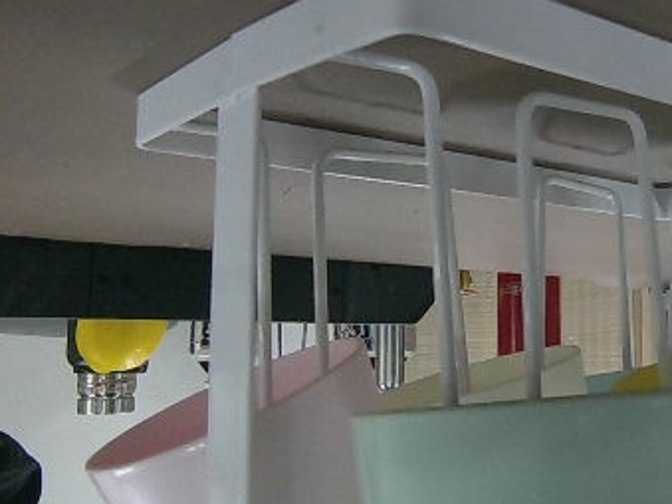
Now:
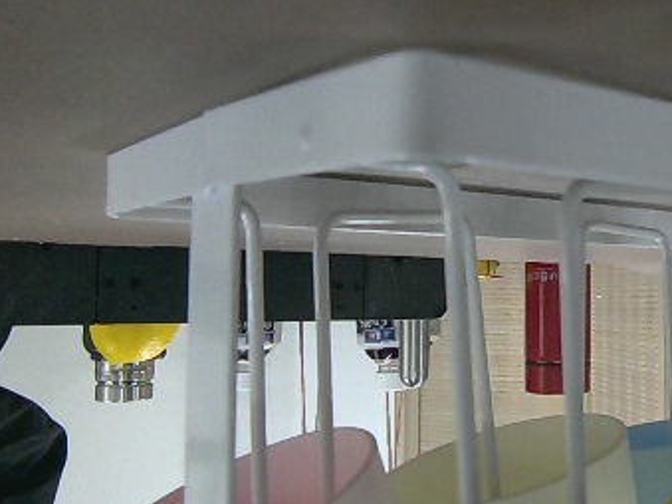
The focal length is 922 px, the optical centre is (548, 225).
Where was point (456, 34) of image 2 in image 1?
out of view
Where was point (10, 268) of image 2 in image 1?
[10, 263]
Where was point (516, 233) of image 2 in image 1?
[484, 189]
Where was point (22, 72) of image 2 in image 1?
out of view
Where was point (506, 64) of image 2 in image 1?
out of view
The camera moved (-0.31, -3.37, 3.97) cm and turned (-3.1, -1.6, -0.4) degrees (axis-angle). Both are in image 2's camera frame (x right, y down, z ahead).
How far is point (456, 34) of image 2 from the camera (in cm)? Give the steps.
In image 1: out of view, so can't triangulate
Estimated depth ≈ 11.5 cm
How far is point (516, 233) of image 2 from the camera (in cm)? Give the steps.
In image 1: (484, 189)
Lens distortion: small
Without the rotation = (484, 189) rotated by (3.1, 1.6, 0.4) degrees = (510, 139)
Parallax in y = 139 - 233 = -94 px
Pixels from centre = 139 - 225 = -86 px
Depth = (focal length · move down - pixels from centre · move ahead) / parallax = (922 · (-3.37) - (-86) · 3.97) / (-94) = (-3107.14 - (-341.42)) / (-94) = -2765.72 / (-94) = 29.4 cm
